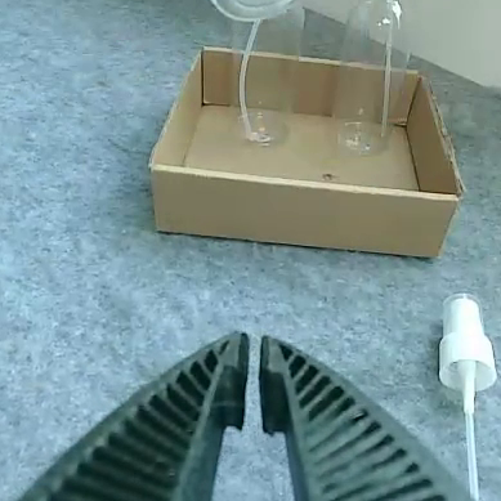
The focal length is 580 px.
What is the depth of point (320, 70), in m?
0.40
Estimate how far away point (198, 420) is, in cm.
10.0
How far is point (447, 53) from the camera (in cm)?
50.8
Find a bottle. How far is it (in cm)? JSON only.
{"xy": [374, 49], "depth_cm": 34.2}
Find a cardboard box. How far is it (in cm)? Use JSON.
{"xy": [299, 191], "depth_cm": 28.5}
